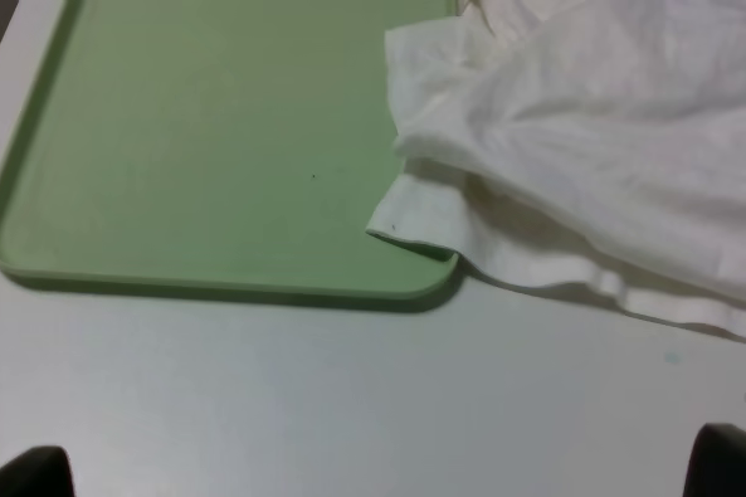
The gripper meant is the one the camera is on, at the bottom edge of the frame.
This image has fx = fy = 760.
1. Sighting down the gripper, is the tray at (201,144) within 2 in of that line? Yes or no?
no
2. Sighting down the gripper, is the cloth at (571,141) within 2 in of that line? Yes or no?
no
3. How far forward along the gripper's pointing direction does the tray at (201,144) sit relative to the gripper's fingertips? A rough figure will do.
Measured along the approach axis, the fingertips are short of the tray at (201,144) by 0.35 m.
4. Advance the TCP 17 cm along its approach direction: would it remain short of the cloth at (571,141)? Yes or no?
yes
